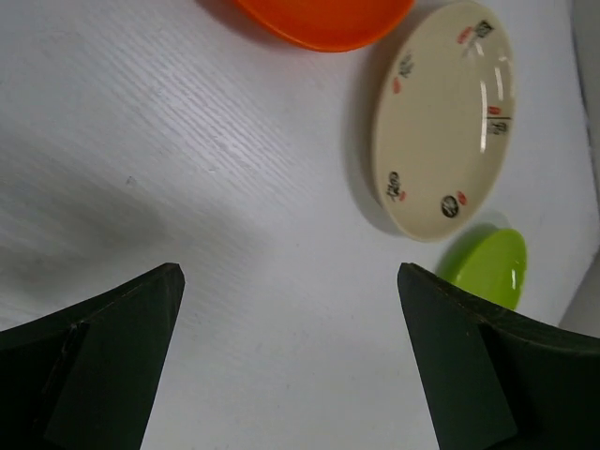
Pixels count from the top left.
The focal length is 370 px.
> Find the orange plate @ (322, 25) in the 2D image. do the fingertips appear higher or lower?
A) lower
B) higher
A
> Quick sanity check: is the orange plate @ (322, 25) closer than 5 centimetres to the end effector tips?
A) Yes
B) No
B
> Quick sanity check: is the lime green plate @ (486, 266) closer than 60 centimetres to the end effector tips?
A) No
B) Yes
B
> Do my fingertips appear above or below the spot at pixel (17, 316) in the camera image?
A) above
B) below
A
